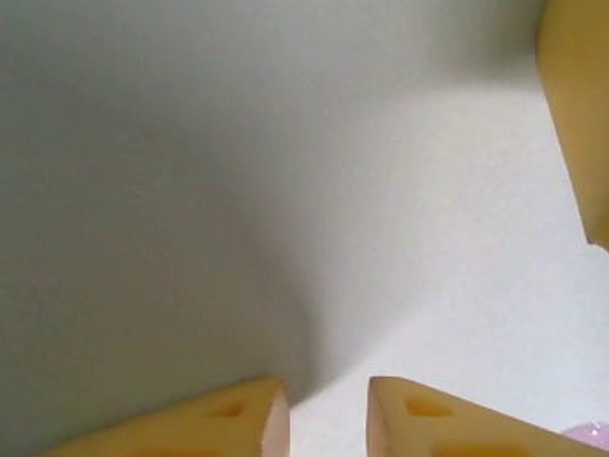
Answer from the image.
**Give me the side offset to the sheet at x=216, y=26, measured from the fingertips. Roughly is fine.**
Left by 12 millimetres.

